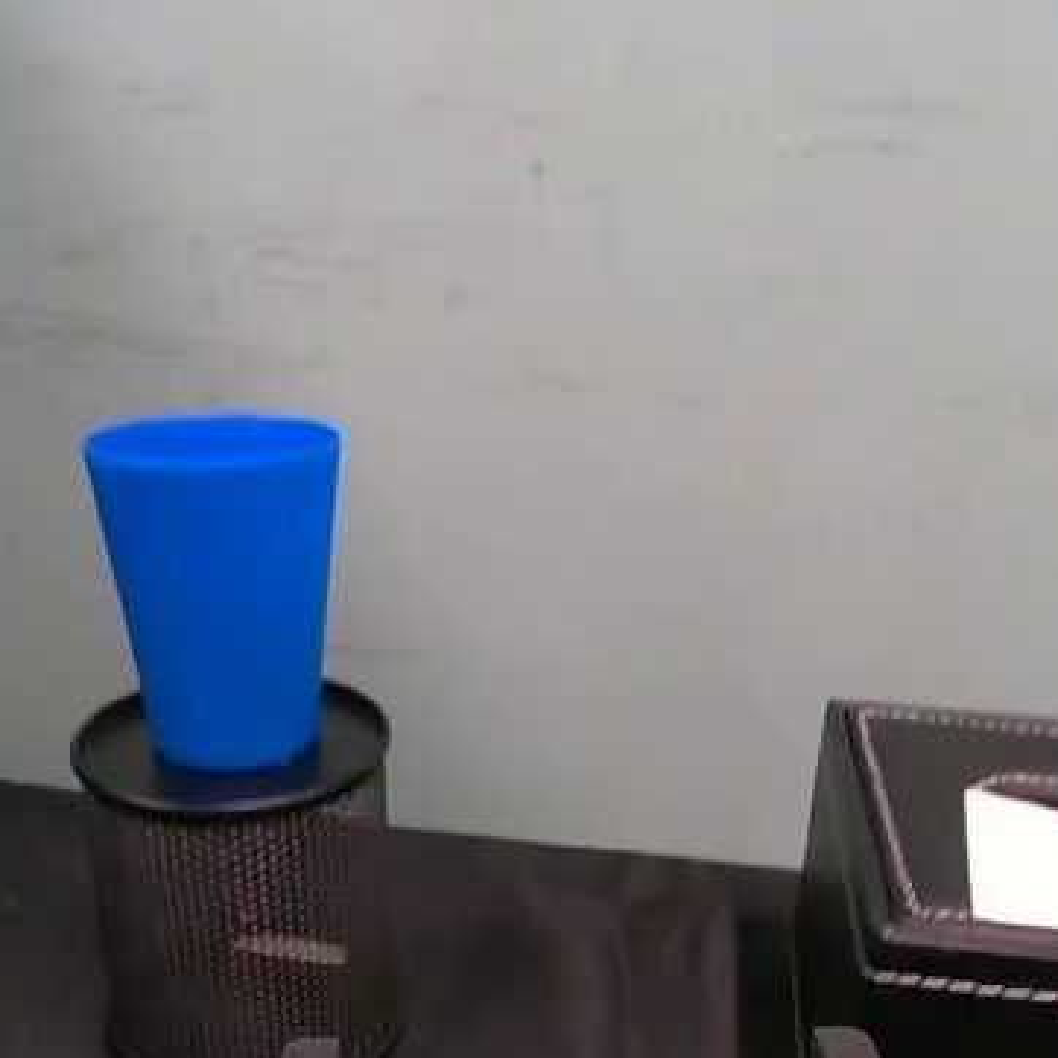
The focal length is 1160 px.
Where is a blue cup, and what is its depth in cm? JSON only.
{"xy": [214, 504], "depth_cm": 26.2}
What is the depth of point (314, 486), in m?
0.272
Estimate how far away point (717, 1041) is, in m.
0.347
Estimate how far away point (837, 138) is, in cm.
60.7
